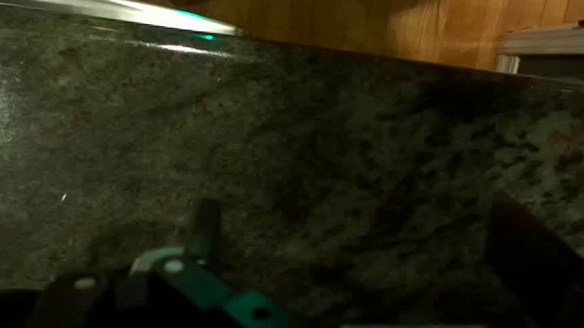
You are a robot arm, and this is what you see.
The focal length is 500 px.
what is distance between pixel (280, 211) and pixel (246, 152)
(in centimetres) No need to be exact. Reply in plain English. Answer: About 6 centimeters, straight-line.
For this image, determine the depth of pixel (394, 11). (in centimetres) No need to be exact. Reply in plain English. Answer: Maybe 133 centimeters.
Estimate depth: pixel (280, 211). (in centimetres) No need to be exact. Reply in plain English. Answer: Depth: 40 centimeters.
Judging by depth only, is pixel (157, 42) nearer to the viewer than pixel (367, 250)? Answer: yes
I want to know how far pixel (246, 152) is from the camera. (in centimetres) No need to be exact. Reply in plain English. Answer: Estimated at 38 centimeters.
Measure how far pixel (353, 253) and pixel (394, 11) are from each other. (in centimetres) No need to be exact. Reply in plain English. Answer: Straight line: 106 centimeters.
